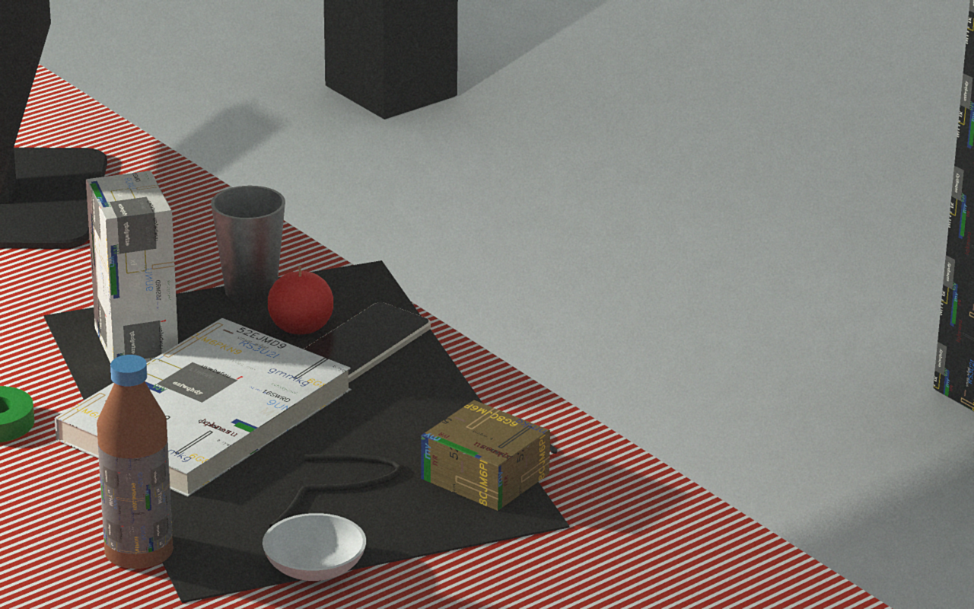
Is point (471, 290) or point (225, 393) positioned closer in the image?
point (225, 393)

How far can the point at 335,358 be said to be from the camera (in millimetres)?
2865

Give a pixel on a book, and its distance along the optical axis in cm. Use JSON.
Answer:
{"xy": [221, 400], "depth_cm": 276.3}

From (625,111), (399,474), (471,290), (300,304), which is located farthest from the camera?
(625,111)

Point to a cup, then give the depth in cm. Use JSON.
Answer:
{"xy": [249, 240], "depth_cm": 293.1}

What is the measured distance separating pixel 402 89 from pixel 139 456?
2967 millimetres

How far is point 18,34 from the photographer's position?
10.277 feet

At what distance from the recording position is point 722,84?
5583mm

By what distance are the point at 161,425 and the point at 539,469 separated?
36.5 centimetres

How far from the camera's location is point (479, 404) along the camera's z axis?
2.716m

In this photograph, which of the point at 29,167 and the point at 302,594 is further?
the point at 29,167

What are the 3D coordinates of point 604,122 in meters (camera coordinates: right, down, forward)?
(0.213, -0.329, 5.431)

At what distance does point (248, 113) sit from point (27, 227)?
93.47 inches

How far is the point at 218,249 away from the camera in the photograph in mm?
2964

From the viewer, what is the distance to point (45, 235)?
308.0cm

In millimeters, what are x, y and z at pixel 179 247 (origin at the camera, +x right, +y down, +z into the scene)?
(-315, -58, 3081)

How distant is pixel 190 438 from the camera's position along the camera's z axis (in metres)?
2.704

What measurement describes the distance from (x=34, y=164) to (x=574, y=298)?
1.753m

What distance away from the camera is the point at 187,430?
8.909ft
